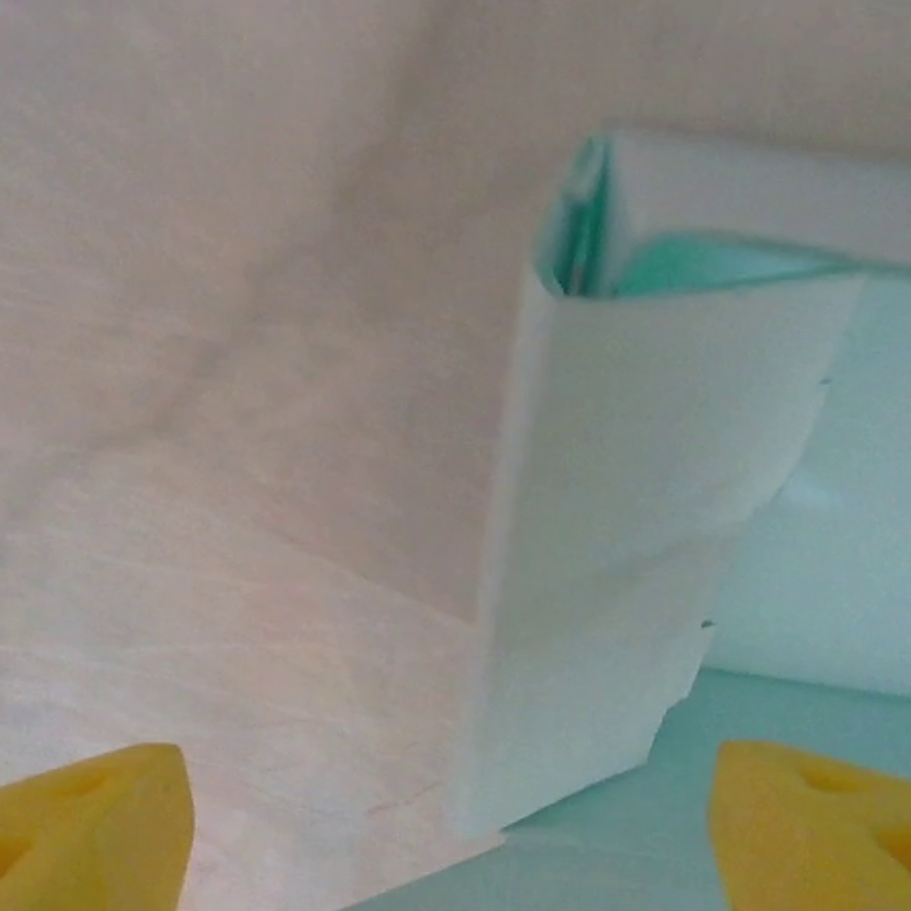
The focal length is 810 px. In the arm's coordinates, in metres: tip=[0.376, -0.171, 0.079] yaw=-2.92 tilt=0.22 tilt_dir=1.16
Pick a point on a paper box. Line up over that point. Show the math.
Paper box: pixel (620, 539)
Going straight down, the gripper lands at: (464, 675)
Gap right in the picture ≈ 0.018 m
Gap up in the picture ≈ 0.021 m
Picture right, in the arm's axes = (cos(yaw), sin(yaw)) = (cos(-2.92), sin(-2.92)) = (-0.976, -0.220)
Picture up, in the arm's axes = (-sin(yaw), cos(yaw)) = (0.220, -0.976)
Move = gap right · picture right + gap up · picture up = 0.018 · (-0.976, -0.220) + 0.021 · (0.220, -0.976) = (-0.013, -0.024) m
Goal = tip + move = (0.376, -0.171) + (-0.013, -0.024) = (0.363, -0.195) m
Length of the move = √((-0.013)² + (-0.024)²) = 0.027 m
Lined up before moving (within 0.02 m)? 0.027 ≥ 0.02, so no
